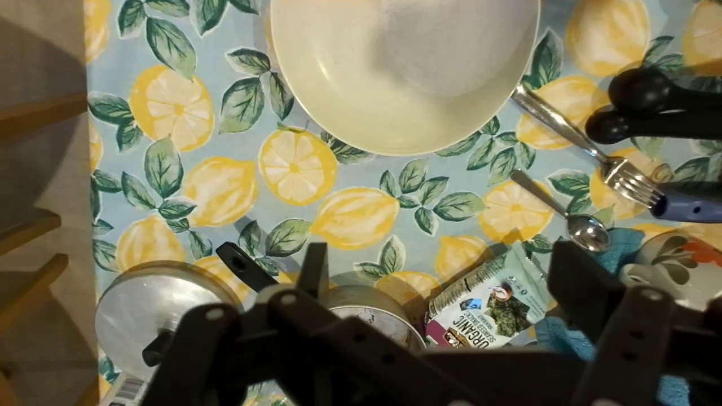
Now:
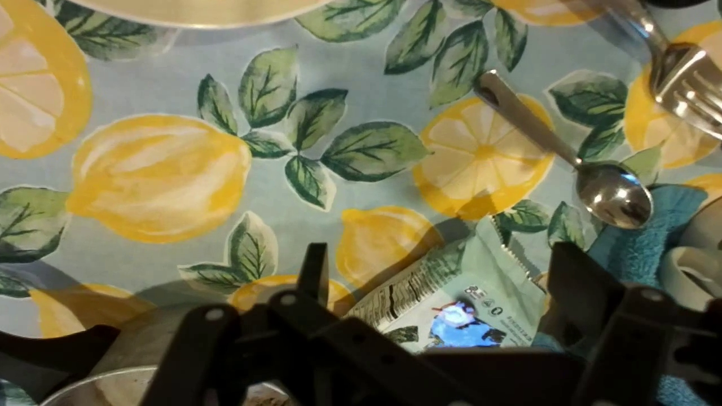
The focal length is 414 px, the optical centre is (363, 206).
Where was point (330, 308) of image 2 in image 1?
[428, 293]
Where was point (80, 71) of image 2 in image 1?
[333, 168]
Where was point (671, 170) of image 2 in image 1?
[621, 220]
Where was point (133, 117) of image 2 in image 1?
[350, 188]
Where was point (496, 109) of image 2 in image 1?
[521, 187]
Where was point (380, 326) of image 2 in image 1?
[461, 295]
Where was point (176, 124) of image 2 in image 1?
[368, 191]
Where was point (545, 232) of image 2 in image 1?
[551, 253]
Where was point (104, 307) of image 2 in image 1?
hidden
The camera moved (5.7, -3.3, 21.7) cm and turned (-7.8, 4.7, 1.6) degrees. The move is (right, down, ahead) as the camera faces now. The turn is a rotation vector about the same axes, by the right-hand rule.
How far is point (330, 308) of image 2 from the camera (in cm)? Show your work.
Same point in image 1: (428, 293)
Lens distortion: small
Corrected for the turn = (428, 293) rotated by (7.8, -4.7, -1.6) degrees = (394, 234)
Parallax in y = 234 - 308 = -74 px
Pixels from centre = 234 - 206 = 28 px
Depth = (focal length * move down - pixels from centre * move ahead) / parallax = (414 * (-3.3) - 28 * 21.7) / (-74) = (-1366.2 - 607.6) / (-74) = -1973.8 / (-74) = 26.7 cm
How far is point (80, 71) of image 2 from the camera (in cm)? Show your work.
Same point in image 1: (333, 168)
Lens distortion: small
Corrected for the turn = (333, 168) rotated by (7.8, -4.7, -1.6) degrees = (296, 111)
Parallax in x = 296 - 80 = 216 px
Pixels from centre = 296 - 363 = -67 px
Depth = (focal length * move right - pixels from centre * move ahead) / parallax = (414 * 5.7 - (-67) * 21.7) / 216 = (2359.8 - (-1453.9)) / 216 = 3813.7 / 216 = 17.7 cm
